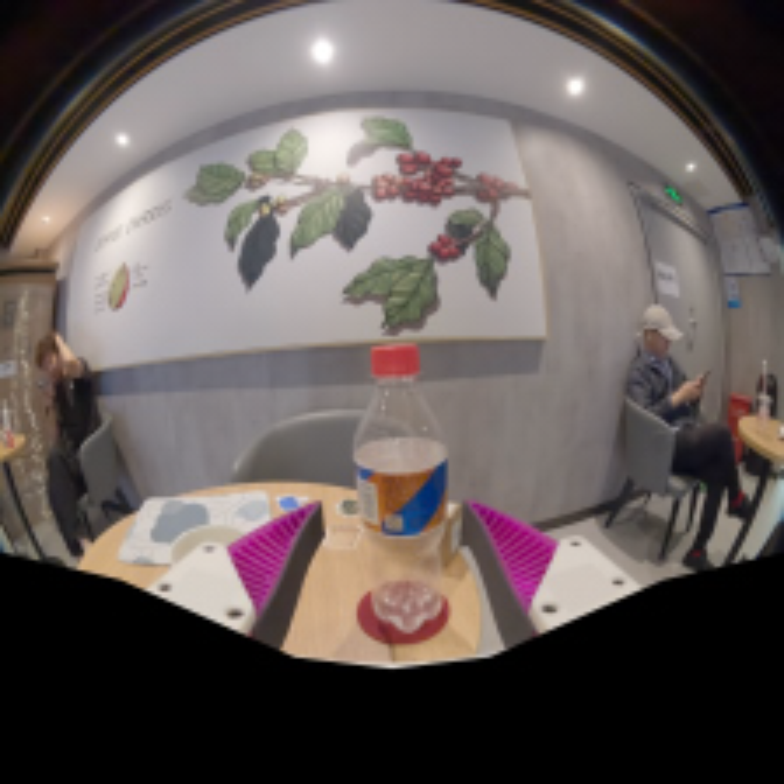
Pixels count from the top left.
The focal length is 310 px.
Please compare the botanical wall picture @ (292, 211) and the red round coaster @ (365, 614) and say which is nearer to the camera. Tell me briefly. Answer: Should be the red round coaster.
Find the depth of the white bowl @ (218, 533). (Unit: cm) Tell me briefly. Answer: I'd say 23.1cm.
